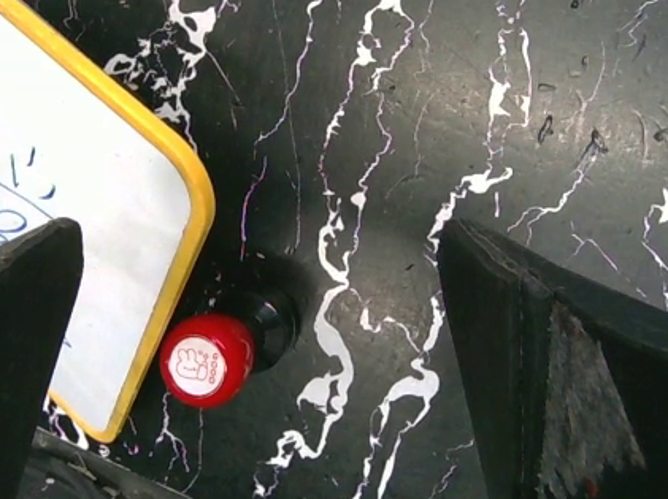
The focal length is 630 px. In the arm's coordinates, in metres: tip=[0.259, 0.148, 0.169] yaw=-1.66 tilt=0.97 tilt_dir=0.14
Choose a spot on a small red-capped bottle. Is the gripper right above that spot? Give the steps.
Small red-capped bottle: pixel (210, 352)
Where the gripper would land: (372, 210)
Error right in the image ≈ -0.050 m
Error up in the image ≈ -0.054 m
Image right, in the arm's axes = (cos(yaw), sin(yaw)) = (cos(-1.66), sin(-1.66)) = (-0.089, -0.996)
Image up, in the arm's axes = (-sin(yaw), cos(yaw)) = (0.996, -0.089)
Move = error right × image right + error up × image up = -0.050 × (-0.089, -0.996) + (-0.054) × (0.996, -0.089) = (-0.049, 0.055) m
Target = tip + move = (0.259, 0.148) + (-0.049, 0.055) = (0.210, 0.203) m
Length of the move = √((-0.049)² + 0.055²) = 0.074 m
Lined up (within 0.02 m)? 0.074 ≥ 0.02, so no
